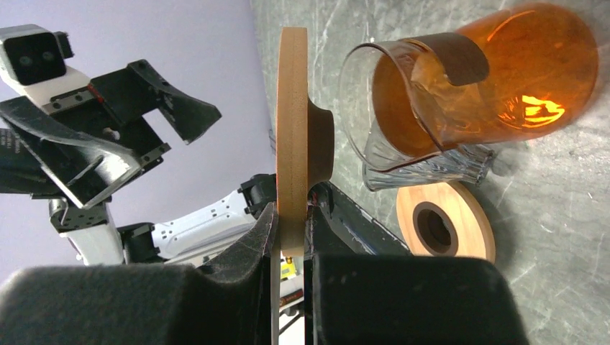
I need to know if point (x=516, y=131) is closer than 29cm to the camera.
Yes.
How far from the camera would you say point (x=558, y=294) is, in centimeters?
The camera sees point (x=558, y=294) at a depth of 23.9cm.
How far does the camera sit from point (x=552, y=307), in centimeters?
From where the picture was taken, point (x=552, y=307) is about 24.7cm away.
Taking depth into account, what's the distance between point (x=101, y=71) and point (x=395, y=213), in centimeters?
The 3D distance between point (x=101, y=71) and point (x=395, y=213) comes to 71.0cm.
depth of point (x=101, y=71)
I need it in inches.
The camera sees point (x=101, y=71) at a depth of 27.6in.
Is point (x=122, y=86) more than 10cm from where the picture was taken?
Yes.
